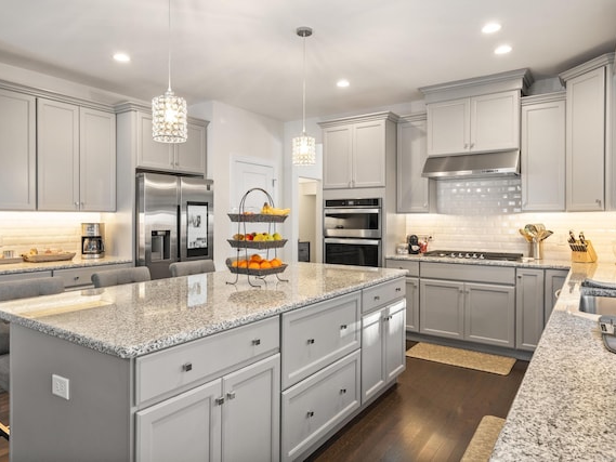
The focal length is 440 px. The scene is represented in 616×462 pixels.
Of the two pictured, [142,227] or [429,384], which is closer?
[429,384]

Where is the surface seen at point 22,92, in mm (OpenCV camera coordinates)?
(-2476, -1200, 3802)

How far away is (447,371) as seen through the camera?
375 centimetres

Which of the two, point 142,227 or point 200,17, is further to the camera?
point 142,227

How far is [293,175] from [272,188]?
1.28 ft

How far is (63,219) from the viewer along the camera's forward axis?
4.45 metres

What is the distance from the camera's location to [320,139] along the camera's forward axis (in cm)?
607

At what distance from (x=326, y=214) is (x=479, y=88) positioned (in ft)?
6.91

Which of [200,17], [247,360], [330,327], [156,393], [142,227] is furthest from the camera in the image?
[142,227]

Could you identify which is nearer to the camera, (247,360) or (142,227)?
(247,360)

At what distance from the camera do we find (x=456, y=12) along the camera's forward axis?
9.74 feet

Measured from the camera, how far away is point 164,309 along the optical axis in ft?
6.33

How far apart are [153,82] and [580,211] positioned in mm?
4250

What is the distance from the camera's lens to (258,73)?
166 inches

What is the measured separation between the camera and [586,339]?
1497 mm

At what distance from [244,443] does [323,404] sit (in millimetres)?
638

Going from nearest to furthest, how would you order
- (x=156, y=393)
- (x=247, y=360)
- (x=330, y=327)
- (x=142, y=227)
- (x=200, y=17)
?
(x=156, y=393) → (x=247, y=360) → (x=330, y=327) → (x=200, y=17) → (x=142, y=227)

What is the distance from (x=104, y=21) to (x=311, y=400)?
2.90 metres

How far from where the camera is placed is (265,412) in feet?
6.47

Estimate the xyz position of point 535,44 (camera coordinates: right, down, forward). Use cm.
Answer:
(181, -149, 351)

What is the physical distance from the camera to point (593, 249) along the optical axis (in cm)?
411

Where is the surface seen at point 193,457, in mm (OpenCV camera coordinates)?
(-424, 836, 1621)

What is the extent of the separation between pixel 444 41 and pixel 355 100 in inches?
69.7
